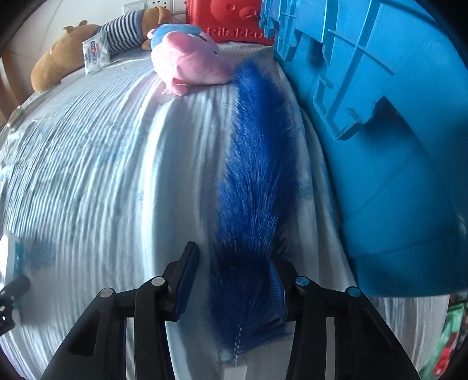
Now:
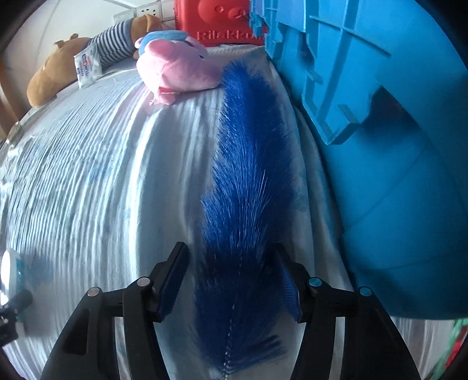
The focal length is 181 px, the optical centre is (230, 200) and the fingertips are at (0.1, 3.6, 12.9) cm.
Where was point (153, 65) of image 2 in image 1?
[169, 56]
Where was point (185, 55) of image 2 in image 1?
[200, 49]
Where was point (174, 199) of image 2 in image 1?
[187, 184]
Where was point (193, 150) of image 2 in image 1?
[206, 140]
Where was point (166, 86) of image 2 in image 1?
[180, 78]
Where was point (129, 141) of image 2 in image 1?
[141, 127]
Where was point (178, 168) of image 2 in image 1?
[191, 155]
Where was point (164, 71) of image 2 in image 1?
[179, 63]
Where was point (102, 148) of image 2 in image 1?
[112, 132]
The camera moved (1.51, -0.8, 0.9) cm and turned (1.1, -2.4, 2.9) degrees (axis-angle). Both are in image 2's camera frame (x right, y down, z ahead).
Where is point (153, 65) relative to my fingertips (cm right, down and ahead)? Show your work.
Same point in image 1: (169, 56)
Lens distortion: too large to triangulate
Depth by eye ≈ 15.6 cm
Right of the camera ≈ -9.1 cm
Down from the camera ≈ -16.1 cm
Offset = (right, down, depth) - fingertips = (-9.1, -16.1, 15.6) - (0.1, 3.6, 12.9) = (-9.2, -19.7, 2.7) cm
Would closing now pinch that exact spot? no
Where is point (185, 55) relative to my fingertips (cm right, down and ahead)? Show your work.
Same point in image 1: (200, 49)
Lens distortion: too large to triangulate
Depth by eye ≈ 16.3 cm
Right of the camera ≈ -5.5 cm
Down from the camera ≈ -17.7 cm
Offset = (right, down, depth) - fingertips = (-5.5, -17.7, 16.3) - (0.1, 3.6, 12.9) = (-5.6, -21.3, 3.4) cm
Would closing now pinch that exact spot? no
